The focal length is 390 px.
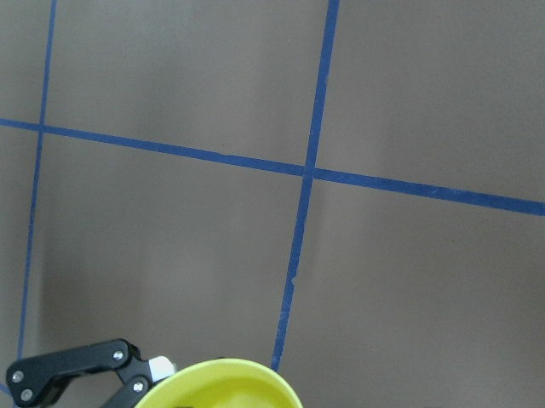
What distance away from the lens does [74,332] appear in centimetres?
51.4

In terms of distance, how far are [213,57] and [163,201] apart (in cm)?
16.5

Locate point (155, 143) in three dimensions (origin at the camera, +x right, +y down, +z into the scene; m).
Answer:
(-0.133, -0.067, 0.446)

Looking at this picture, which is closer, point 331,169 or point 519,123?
point 519,123

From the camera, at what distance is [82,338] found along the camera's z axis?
50.8 centimetres

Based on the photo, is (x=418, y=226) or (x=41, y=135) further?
(x=41, y=135)

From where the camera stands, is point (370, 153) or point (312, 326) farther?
point (312, 326)

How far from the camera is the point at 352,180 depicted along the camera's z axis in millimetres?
344

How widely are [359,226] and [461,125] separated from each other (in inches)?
4.50

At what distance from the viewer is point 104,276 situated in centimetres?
48.7

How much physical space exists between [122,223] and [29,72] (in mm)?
271

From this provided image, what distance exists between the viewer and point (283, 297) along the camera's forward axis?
1.237 ft

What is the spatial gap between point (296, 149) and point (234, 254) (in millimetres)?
125

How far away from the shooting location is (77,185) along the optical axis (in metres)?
0.506

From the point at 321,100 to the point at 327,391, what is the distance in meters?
0.266

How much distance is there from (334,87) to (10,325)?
0.572 metres

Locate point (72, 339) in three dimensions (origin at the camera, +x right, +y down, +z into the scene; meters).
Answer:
(-0.263, 0.181, 0.516)

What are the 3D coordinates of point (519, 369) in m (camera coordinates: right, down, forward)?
(0.184, 0.124, 0.291)

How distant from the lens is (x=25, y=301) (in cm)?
56.0

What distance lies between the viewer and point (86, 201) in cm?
49.9

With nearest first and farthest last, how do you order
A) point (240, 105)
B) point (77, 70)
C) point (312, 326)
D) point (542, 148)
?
point (542, 148), point (312, 326), point (240, 105), point (77, 70)

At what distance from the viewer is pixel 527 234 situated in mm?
287

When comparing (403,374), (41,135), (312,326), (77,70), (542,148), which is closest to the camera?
(542,148)
